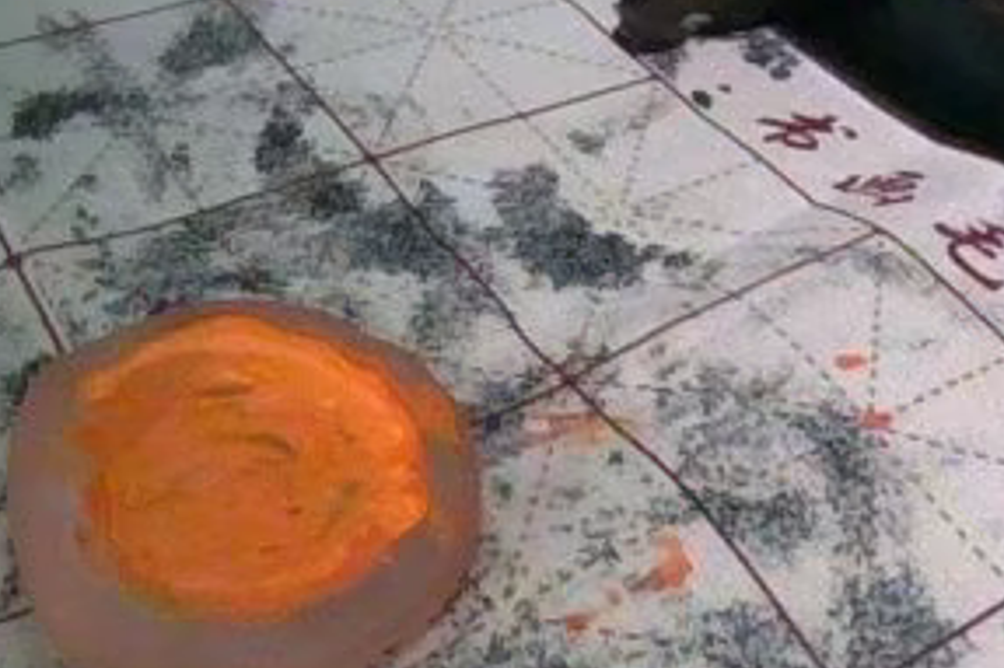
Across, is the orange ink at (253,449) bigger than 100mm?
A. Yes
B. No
B

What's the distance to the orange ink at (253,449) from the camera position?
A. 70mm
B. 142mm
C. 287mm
C

